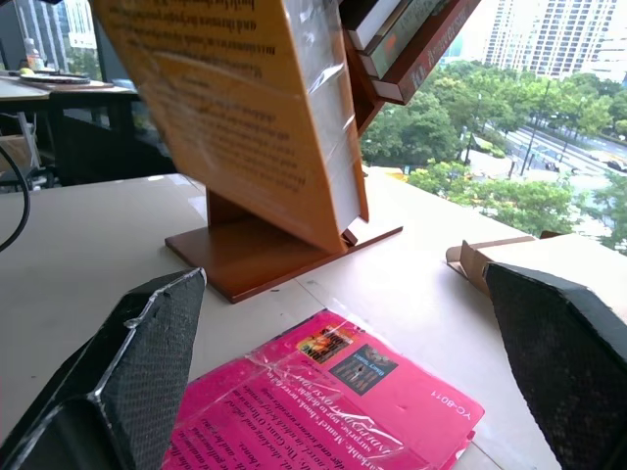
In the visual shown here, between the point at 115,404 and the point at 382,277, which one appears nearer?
the point at 115,404

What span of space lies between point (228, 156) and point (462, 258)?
0.310 metres

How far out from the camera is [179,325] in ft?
0.281

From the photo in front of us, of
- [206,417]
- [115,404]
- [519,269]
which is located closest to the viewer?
[115,404]

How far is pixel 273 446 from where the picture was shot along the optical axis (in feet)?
0.764

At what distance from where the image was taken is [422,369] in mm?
303

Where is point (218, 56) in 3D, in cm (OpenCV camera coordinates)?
(-5.7, -11.4, 24.7)

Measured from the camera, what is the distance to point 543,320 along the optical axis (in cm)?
7.7

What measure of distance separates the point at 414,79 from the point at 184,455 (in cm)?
37.5

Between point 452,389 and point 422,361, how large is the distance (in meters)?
0.040

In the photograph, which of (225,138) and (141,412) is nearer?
(141,412)

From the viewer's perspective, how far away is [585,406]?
65mm

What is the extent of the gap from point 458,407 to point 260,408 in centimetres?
13.8

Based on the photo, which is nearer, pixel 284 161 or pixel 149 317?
pixel 149 317

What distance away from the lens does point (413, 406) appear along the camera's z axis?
0.267 meters

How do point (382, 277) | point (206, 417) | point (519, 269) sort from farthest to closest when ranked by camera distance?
point (382, 277)
point (206, 417)
point (519, 269)

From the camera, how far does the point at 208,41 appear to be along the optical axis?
9.59 inches

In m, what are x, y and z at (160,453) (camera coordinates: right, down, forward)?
(-0.027, 0.041, 0.071)

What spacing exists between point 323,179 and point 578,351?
0.214 metres

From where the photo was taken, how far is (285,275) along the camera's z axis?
426 mm

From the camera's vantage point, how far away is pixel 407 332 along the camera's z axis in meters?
0.358

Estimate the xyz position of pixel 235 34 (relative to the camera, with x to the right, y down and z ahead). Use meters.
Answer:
(-0.042, -0.117, 0.224)

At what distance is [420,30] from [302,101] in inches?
8.65
